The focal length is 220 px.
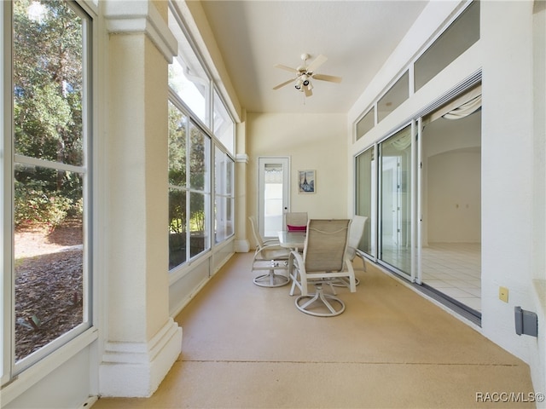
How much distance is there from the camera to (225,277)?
133 inches

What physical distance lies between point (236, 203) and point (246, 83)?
2547 mm

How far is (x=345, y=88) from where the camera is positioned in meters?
4.41

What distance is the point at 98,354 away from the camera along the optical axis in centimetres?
122

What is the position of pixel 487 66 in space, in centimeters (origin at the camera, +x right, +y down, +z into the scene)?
(173, -112, 181)

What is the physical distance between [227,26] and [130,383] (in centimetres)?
362

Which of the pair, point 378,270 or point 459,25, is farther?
point 378,270

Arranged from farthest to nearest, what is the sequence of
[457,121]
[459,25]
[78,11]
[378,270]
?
1. [457,121]
2. [378,270]
3. [459,25]
4. [78,11]

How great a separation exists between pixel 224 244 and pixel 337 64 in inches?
145

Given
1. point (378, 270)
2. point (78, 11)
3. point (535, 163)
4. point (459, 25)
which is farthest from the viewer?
point (378, 270)

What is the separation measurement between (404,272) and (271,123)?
4.31 m

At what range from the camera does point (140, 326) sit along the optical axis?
125cm

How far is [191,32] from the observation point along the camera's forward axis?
2.50m

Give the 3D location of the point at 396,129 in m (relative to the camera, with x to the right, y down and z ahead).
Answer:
(1.84, -1.13, 3.35)

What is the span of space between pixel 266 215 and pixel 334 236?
3675 mm

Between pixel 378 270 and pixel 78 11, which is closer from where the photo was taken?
pixel 78 11

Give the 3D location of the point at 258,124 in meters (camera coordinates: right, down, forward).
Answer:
(-0.37, -2.00, 5.62)

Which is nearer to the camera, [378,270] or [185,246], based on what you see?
[185,246]

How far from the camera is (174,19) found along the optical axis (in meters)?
2.25

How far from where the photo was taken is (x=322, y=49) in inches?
129

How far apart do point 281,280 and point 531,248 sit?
96.0 inches

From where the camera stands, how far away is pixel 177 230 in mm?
2438

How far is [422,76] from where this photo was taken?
9.26ft
